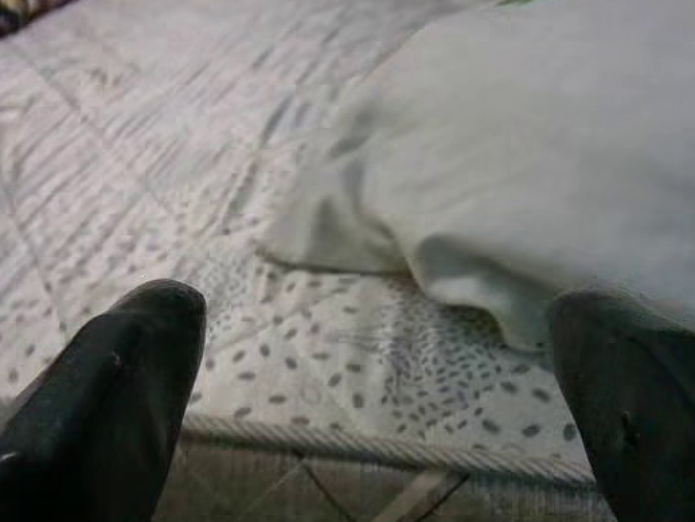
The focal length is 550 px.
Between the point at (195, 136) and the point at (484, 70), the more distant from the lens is the point at (195, 136).
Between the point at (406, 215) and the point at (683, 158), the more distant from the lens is the point at (406, 215).
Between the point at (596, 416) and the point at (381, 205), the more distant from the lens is the point at (381, 205).
